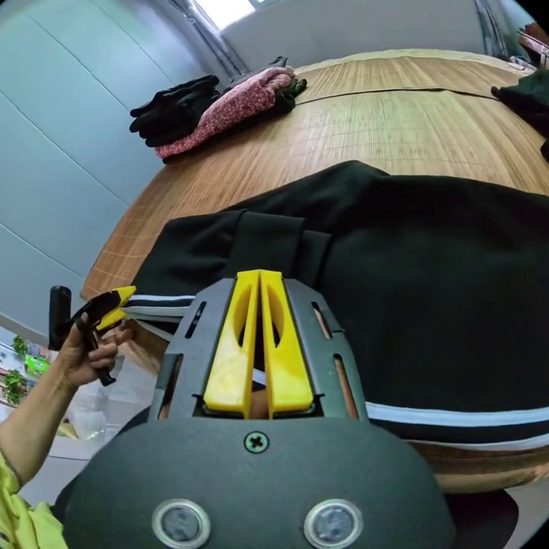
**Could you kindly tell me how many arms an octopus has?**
Eight arms

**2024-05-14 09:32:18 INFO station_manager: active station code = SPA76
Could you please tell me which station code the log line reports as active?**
SPA76

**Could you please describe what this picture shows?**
A gripper with yellow fingers is over a black garment with white stripes on a surface covered by a woven mat, with more folded clothes behind it and a person's hand holding another yellow-and-black tool on the left.

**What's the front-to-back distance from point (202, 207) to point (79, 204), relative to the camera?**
That's about 62.5 centimetres.

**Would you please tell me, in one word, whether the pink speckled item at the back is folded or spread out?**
Folded

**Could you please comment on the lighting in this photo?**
The room is lit well enough to see clearly, with bright light coming from a window at the top.

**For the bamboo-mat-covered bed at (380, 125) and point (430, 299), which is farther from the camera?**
The bamboo-mat-covered bed at (380, 125) is more distant.

